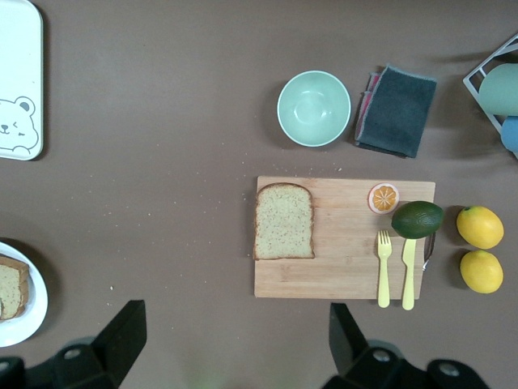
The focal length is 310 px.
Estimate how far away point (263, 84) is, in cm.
54.9
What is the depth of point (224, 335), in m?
0.643
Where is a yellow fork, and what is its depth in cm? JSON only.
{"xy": [384, 239], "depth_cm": 58.3}
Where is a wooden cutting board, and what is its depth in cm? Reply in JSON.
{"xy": [342, 271], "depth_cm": 60.3}
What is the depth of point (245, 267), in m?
0.615
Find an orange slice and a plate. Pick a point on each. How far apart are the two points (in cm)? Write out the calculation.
Orange slice: at (384, 196), depth ≈ 57.1 cm
Plate: at (14, 330), depth ≈ 61.0 cm
Offset across the image ≈ 75.5 cm
Depth offset = 61.0 − 57.1 = 3.9 cm
Distance = √(offset across the image² + depth offset²) = √(75.5² + 3.9²) = 75.6 cm
